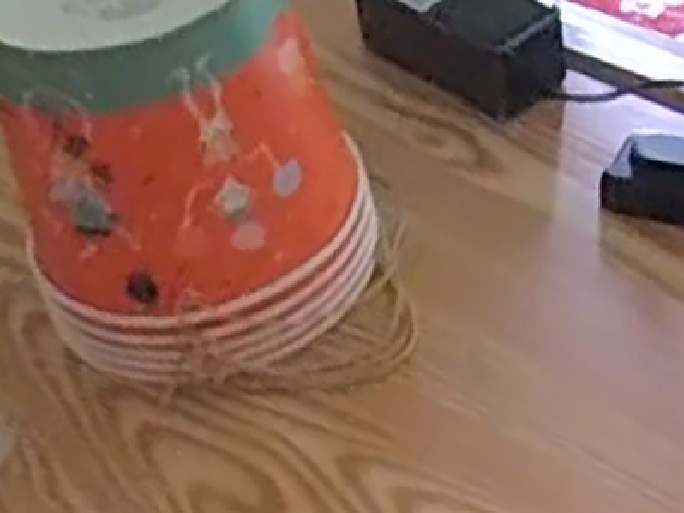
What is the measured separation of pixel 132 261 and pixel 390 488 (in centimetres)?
14.6

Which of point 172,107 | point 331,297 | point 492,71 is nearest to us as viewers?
point 172,107

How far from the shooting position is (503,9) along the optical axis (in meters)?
0.747

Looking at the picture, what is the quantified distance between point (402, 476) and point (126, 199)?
0.532 feet

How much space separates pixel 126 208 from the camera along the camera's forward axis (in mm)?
583

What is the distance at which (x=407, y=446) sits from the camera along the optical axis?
1.907ft

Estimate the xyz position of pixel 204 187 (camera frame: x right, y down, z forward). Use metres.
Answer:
(-0.057, -0.029, 0.578)

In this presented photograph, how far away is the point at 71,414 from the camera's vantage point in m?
0.633

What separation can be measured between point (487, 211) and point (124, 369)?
0.623 ft

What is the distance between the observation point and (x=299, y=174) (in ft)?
1.943

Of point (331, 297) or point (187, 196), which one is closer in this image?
point (187, 196)

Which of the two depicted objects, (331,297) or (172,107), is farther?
(331,297)

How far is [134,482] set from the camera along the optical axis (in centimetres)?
59.8

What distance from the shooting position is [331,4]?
0.885 m

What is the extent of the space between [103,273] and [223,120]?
0.301 ft

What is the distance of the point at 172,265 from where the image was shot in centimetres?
59.2

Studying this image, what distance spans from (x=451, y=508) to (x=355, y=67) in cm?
32.9

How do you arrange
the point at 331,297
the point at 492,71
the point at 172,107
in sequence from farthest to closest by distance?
the point at 492,71, the point at 331,297, the point at 172,107

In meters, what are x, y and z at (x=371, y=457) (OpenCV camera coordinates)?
(0.013, 0.084, 0.582)

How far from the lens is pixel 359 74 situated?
0.795 m

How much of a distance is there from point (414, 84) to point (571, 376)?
25.1cm

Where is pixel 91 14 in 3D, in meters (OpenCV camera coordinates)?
(-0.103, -0.100, 0.577)

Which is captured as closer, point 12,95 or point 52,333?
point 12,95
